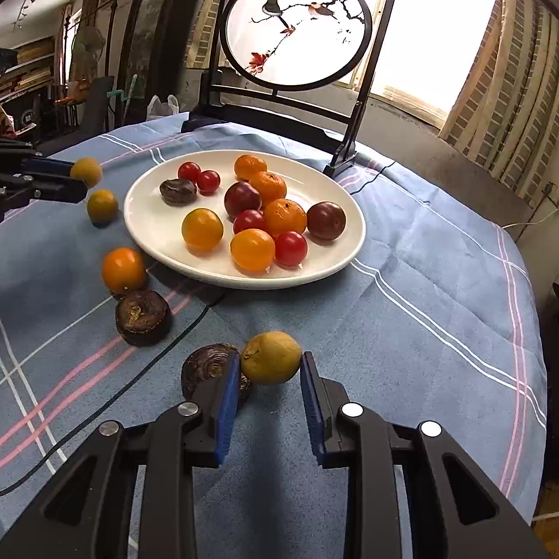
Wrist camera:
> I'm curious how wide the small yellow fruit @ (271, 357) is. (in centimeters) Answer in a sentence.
The width across the small yellow fruit @ (271, 357) works out to 2.7 cm.
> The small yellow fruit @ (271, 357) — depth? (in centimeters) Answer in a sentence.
The small yellow fruit @ (271, 357) lies at roughly 11.0 cm from the camera.
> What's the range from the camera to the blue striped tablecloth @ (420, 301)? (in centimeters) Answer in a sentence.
The blue striped tablecloth @ (420, 301) is at a depth of 25.3 cm.
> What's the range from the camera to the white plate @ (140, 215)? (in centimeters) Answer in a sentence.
The distance between the lens and the white plate @ (140, 215) is 23.5 cm.
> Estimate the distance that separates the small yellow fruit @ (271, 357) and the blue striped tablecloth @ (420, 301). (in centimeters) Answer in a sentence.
The small yellow fruit @ (271, 357) and the blue striped tablecloth @ (420, 301) sit about 21.6 cm from each other.
